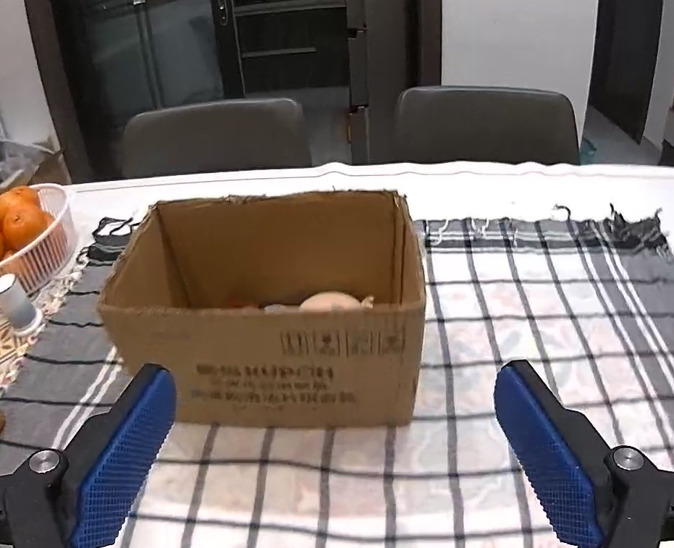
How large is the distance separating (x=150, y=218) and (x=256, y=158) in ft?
1.40

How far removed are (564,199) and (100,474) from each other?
72.1 cm

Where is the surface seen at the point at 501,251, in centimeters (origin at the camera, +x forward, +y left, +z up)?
(55.3, -21.4, 2.7)

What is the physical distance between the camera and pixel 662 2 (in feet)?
6.17

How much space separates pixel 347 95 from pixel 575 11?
7.381ft

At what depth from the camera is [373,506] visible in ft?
1.04

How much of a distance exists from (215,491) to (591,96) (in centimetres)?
395.8

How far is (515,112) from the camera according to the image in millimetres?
766

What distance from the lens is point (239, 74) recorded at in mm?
1539

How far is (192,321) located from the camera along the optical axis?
0.946 feet

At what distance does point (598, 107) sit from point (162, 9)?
3.32 metres

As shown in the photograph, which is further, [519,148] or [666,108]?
[666,108]

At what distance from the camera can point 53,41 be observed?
1.36m

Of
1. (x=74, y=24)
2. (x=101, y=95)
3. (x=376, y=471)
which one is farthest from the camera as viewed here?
(x=101, y=95)

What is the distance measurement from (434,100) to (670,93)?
2.46 m

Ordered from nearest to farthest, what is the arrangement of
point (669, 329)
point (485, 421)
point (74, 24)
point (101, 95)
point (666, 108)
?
point (485, 421), point (669, 329), point (74, 24), point (101, 95), point (666, 108)

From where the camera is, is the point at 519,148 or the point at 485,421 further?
the point at 519,148

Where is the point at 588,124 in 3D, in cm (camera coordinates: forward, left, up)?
(279.8, -188.0, 108.3)

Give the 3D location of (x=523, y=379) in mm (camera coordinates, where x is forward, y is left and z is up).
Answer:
(104, -47, -27)

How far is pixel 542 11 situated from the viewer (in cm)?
123.0

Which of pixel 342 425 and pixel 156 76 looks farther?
pixel 156 76

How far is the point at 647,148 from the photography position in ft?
8.04

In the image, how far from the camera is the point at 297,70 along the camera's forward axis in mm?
3226
